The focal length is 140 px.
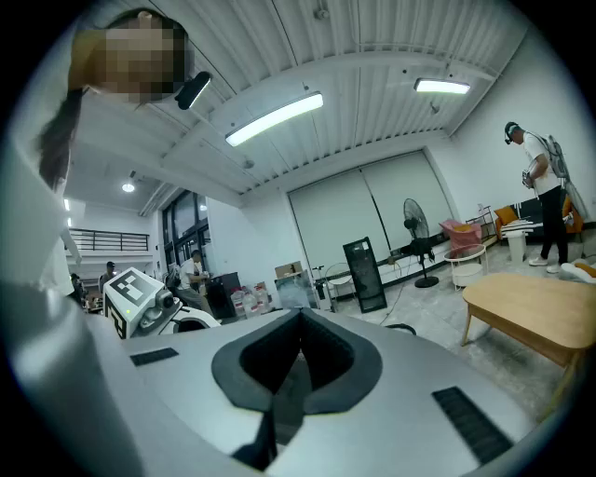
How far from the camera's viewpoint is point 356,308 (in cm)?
208.1

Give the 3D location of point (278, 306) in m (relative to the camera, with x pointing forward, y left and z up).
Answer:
(2.890, 0.487, -1.477)

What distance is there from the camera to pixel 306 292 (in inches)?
91.53

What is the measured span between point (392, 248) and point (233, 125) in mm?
3526

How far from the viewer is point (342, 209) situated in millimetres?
2952

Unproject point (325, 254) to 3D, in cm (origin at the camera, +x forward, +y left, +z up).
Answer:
(297.6, -52.6, -32.2)

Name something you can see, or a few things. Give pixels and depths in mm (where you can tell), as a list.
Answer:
- standing fan (414, 228): 1953 mm
- bystander (553, 210)

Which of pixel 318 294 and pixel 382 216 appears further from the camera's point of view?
pixel 382 216

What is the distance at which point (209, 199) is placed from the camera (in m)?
3.63

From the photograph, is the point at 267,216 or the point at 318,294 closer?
the point at 318,294

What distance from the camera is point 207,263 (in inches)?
155.47

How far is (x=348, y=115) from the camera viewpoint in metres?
1.79

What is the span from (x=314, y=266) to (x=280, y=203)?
1594mm

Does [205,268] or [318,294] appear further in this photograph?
[205,268]

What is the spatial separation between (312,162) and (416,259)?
3011 mm

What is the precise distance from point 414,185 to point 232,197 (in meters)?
4.17

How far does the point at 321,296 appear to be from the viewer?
2193 millimetres

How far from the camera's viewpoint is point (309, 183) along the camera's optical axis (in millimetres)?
3148
